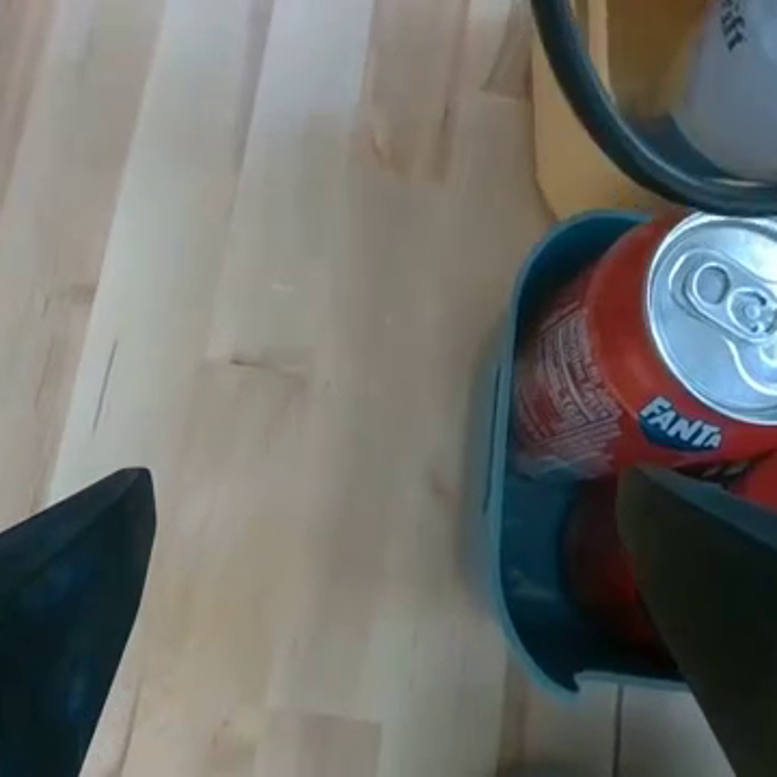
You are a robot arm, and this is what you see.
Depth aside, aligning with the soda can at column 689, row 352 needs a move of 7 cm to the right and 1 cm up.
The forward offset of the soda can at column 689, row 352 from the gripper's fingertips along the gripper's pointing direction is 6 cm.
